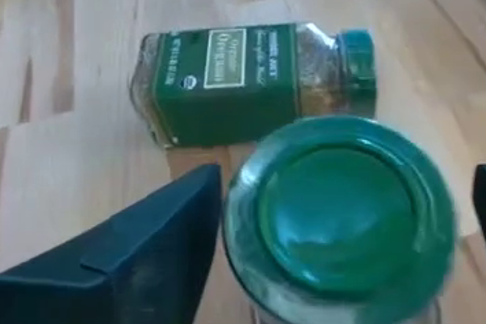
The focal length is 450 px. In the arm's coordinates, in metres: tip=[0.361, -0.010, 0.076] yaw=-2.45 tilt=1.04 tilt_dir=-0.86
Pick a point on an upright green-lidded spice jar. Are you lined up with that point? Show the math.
Upright green-lidded spice jar: at (339, 217)
Where the gripper would land, going straight down: (352, 182)
Offset right in the picture ≈ -0.004 m
Offset up in the picture ≈ -0.017 m
Picture right, in the arm's axes = (cos(yaw), sin(yaw)) = (cos(-2.45), sin(-2.45)) = (-0.770, -0.638)
Picture up, in the arm's axes = (-sin(yaw), cos(yaw)) = (0.638, -0.770)
Move = offset right × picture right + offset up × picture up = -0.004 × (-0.770, -0.638) + (-0.017) × (0.638, -0.770) = (-0.008, 0.016) m
Target = tip + move = (0.361, -0.010) + (-0.008, 0.016) = (0.353, 0.006) m
Distance to move = √((-0.008)² + 0.016²) = 0.018 m
Lined up (within 0.02 m)? 0.018 < 0.02, so yes
